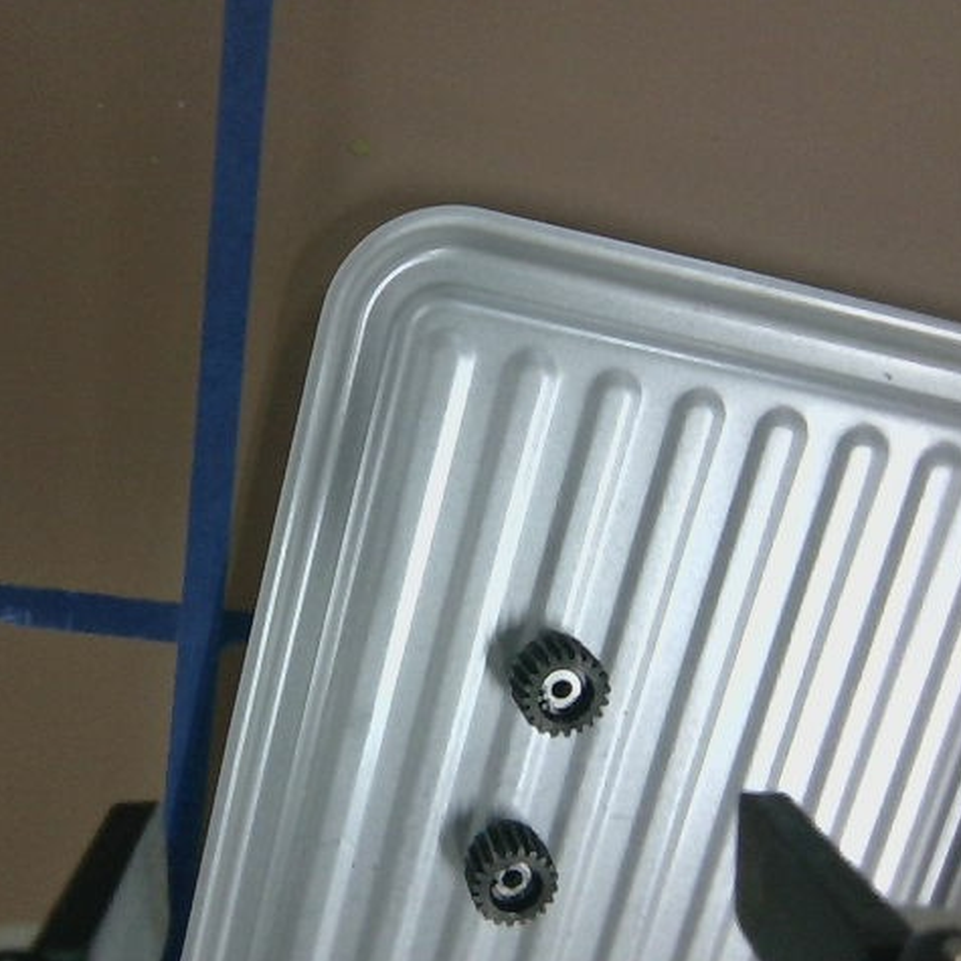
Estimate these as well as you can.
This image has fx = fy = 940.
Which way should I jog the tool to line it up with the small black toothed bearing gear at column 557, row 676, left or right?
Right
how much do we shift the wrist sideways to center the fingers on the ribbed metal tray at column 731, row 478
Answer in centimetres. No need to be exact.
Right: 7 centimetres
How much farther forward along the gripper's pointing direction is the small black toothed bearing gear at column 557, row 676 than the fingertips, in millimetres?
59 millimetres
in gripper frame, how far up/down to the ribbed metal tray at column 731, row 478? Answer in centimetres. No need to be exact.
Up: 5 centimetres
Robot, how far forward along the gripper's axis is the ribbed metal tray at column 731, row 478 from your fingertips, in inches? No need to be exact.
3 inches
